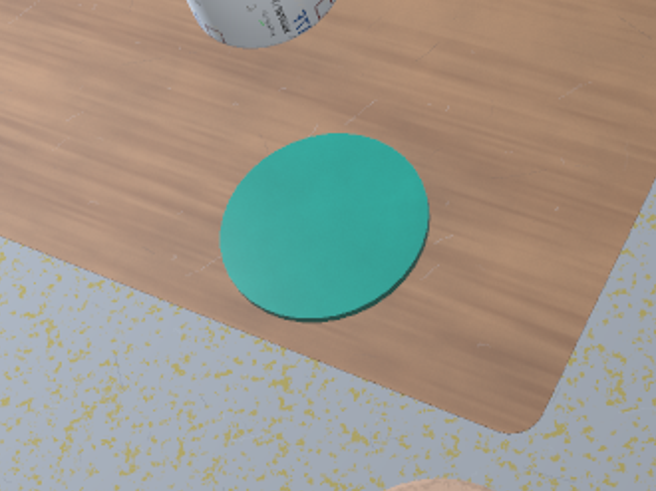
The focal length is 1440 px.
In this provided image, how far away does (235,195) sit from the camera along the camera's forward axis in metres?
0.62

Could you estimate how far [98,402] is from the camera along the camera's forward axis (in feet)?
1.93

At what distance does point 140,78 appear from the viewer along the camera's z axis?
0.67 meters

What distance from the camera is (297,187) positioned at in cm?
61.4

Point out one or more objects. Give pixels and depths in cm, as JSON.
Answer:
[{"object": "coaster", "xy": [325, 227], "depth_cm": 60.0}]

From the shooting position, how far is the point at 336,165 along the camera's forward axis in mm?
614

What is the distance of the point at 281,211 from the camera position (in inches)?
23.99

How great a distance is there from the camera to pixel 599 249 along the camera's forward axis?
569mm
